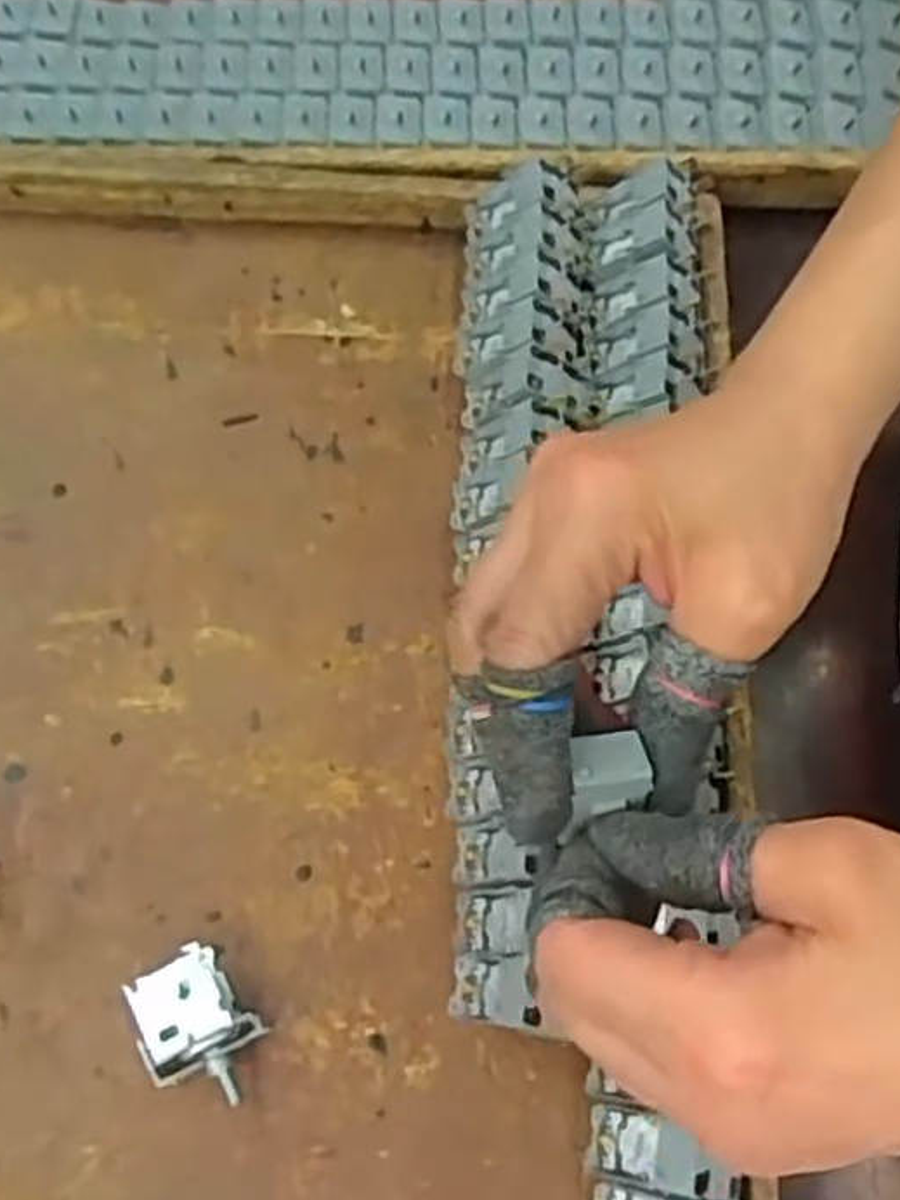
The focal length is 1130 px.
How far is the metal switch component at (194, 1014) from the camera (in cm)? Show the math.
Edge pixels: (152, 970), (238, 1104)
True span ≈ 5.8 cm
Span in the image = √((238 - 152)² + (1104 - 970)²) = 159 px
Distance = focal length × true span / span in the image = 1130 × 5.8 / 159 = 41.2 cm
